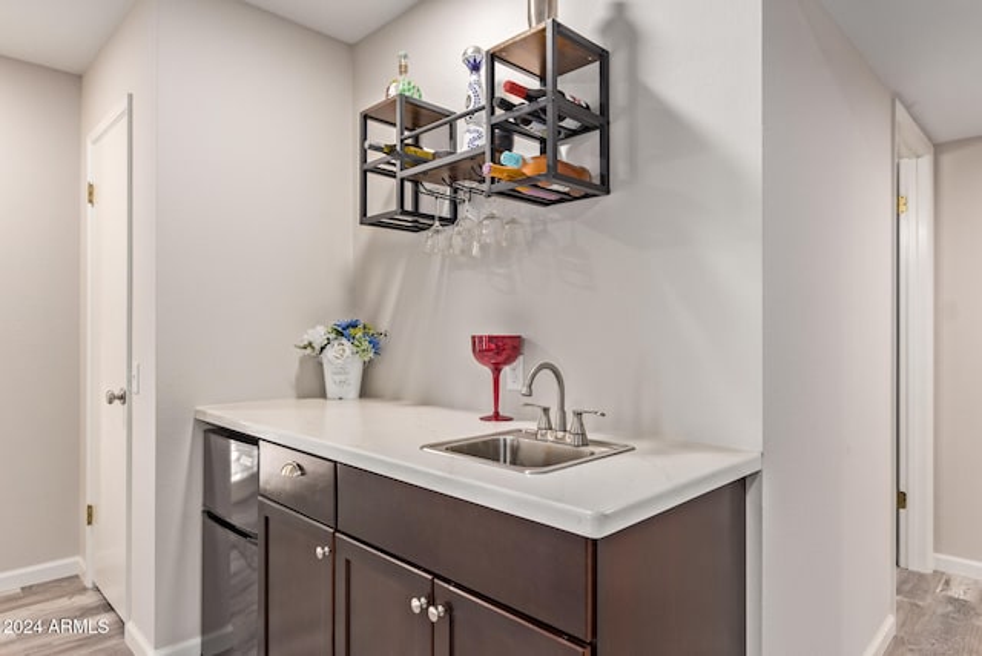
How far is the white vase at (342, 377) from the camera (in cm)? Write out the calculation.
Edges: (346, 357), (346, 399)
Actual size ≈ 17.1 cm
Apparent size = 399 − 357 = 42 px
Focal length ≈ 610 px
Depth = focal length × actual size / apparent size = 610 × 17.1 / 42 = 248.4 cm
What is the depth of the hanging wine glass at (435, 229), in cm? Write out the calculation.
Edges: (439, 196), (435, 253)
Actual size ≈ 18.9 cm
Apparent size = √((439 − 435)² + (253 − 196)²) = 57 px
Depth = focal length × actual size / apparent size = 610 × 18.9 / 57 = 202.3 cm
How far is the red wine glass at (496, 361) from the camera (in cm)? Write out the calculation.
Edges: (497, 334), (497, 421)
Actual size ≈ 27.5 cm
Apparent size = 421 − 334 = 87 px
Depth = focal length × actual size / apparent size = 610 × 27.5 / 87 = 192.8 cm
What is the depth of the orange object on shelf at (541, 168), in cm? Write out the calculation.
Edges: (482, 169), (584, 191)
Actual size ≈ 27.0 cm
Apparent size = √((584 − 482)² + (191 − 169)²) = 104 px
Depth = focal length × actual size / apparent size = 610 × 27.0 / 104 = 158.4 cm
